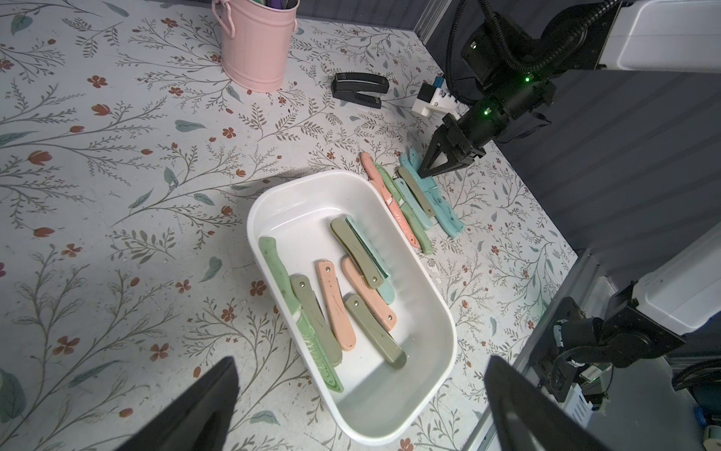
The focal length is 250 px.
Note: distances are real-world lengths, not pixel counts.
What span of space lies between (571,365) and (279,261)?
49.7 centimetres

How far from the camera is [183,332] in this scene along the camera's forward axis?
9.22 inches

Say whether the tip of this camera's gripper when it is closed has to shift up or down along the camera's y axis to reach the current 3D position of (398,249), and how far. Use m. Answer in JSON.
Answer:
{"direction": "up", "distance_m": 0.022}

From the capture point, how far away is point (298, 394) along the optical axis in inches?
9.93

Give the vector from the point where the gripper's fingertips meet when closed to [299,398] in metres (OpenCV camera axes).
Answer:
(-0.061, 0.110, 0.156)

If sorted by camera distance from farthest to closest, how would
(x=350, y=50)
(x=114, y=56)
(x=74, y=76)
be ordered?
1. (x=350, y=50)
2. (x=114, y=56)
3. (x=74, y=76)

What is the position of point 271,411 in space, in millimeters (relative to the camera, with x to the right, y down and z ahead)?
(-84, 164, 238)

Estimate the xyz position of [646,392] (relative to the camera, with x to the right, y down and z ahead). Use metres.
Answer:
(0.560, 0.305, 0.493)

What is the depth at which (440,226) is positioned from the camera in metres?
0.445

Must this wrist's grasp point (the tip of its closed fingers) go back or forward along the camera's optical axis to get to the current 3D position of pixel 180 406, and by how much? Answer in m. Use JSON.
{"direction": "back", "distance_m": 0.025}

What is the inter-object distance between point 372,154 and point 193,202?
0.279 meters

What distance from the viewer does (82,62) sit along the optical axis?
296 millimetres

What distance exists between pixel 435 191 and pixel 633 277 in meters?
0.541

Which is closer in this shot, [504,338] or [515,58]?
[515,58]

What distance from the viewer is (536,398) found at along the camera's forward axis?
0.235 ft

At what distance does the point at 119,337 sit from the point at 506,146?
81.4 cm

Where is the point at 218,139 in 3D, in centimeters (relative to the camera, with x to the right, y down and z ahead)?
(-18.4, -10.5, 32.9)

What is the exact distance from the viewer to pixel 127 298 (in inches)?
8.97

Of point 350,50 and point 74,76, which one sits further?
point 350,50

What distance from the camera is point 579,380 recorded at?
0.427 meters

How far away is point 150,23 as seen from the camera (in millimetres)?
358

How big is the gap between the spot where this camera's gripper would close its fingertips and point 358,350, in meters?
0.215

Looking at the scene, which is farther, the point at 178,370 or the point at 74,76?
the point at 74,76

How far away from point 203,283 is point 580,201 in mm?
780

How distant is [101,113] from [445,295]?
0.483 m

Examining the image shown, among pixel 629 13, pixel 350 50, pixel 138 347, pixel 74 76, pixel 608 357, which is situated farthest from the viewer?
pixel 350 50

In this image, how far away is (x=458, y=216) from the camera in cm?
47.6
